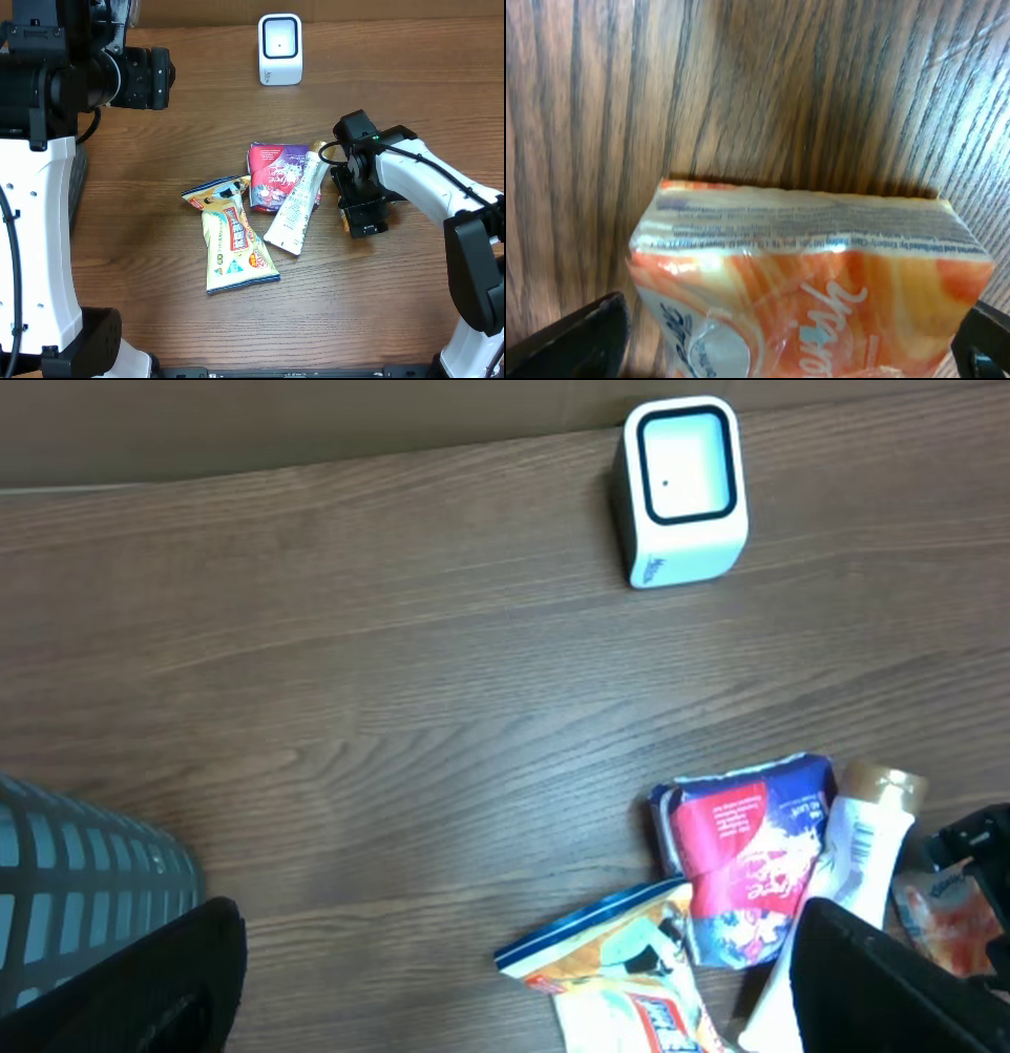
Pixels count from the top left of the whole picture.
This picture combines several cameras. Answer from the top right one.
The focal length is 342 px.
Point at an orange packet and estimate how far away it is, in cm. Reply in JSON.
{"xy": [812, 283], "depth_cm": 6.6}
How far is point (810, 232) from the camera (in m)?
0.068
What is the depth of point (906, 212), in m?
0.078
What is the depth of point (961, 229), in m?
0.074
